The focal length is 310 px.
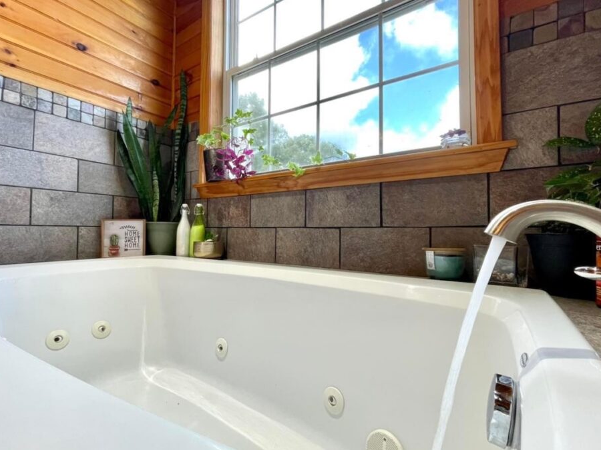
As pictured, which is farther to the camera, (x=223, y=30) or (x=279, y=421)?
(x=223, y=30)

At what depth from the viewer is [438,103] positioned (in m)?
1.17

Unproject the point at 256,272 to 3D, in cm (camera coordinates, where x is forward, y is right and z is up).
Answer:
(109, -15, -17)

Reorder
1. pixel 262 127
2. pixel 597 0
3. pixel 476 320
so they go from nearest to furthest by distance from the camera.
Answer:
pixel 476 320, pixel 597 0, pixel 262 127

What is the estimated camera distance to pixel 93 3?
1602mm

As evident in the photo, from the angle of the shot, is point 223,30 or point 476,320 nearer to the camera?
point 476,320

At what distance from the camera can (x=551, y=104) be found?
908 millimetres

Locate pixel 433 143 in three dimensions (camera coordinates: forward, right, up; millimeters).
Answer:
(1165, 503, 310)

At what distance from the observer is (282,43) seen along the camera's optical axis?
162 centimetres

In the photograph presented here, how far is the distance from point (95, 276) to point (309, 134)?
1.09 metres

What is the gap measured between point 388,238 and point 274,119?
91 centimetres

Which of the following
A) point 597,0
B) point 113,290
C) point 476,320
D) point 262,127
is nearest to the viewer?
point 476,320

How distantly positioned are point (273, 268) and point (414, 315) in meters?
0.49

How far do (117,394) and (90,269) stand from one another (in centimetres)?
47

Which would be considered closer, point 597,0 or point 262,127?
point 597,0

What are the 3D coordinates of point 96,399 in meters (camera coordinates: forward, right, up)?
(0.26, -0.17, -0.15)

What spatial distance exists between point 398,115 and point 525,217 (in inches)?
38.6

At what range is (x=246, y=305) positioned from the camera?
42.3 inches

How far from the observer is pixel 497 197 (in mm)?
957

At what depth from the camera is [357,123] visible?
4.44ft

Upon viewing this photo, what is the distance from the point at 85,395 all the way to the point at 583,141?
1153 millimetres

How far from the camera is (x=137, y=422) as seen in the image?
0.24 m

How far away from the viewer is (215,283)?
45.9 inches
